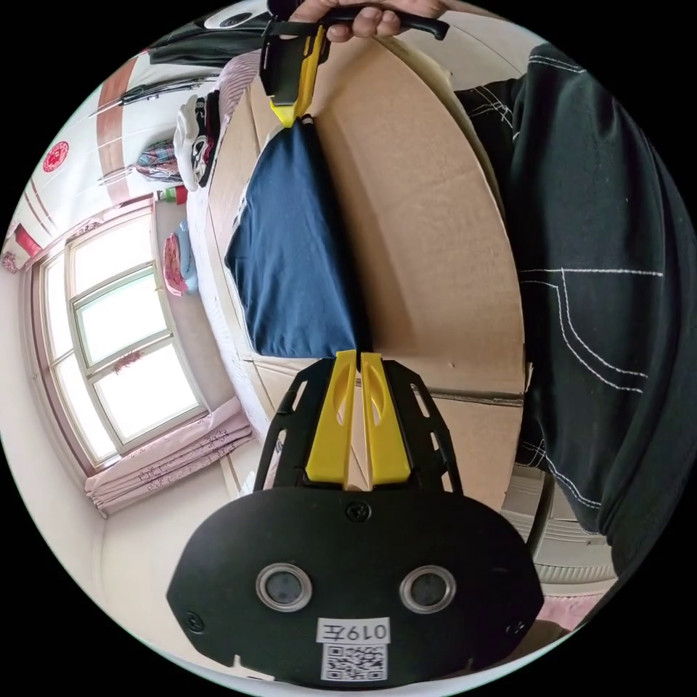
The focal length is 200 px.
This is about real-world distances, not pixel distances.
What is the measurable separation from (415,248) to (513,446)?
245 mm

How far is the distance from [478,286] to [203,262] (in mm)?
1826

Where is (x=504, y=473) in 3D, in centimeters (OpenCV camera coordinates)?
(19.7, 15.5, 19.3)

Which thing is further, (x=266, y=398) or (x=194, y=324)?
(x=194, y=324)

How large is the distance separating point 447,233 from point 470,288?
54mm

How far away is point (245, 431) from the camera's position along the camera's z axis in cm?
259.7

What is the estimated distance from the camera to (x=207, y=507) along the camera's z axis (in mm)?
1657

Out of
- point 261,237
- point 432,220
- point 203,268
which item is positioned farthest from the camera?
point 203,268

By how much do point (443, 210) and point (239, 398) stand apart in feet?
8.978

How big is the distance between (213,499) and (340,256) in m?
2.947

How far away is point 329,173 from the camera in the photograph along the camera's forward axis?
19.4cm

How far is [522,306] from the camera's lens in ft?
0.450

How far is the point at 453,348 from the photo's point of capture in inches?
7.96

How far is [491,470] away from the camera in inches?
8.10

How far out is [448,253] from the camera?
165mm

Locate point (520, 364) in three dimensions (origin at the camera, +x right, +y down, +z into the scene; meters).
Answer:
(0.161, 0.010, 0.155)

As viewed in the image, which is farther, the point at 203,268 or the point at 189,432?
the point at 189,432

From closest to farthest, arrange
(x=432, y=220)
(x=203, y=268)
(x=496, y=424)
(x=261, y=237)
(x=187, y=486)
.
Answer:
(x=432, y=220), (x=496, y=424), (x=261, y=237), (x=203, y=268), (x=187, y=486)

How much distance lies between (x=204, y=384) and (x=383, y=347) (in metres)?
2.984

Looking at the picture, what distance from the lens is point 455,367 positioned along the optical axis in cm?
20.9

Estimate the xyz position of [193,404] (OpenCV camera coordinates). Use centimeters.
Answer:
(-233.8, 74.0, 244.2)

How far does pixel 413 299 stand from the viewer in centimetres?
21.2

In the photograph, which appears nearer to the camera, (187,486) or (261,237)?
(261,237)
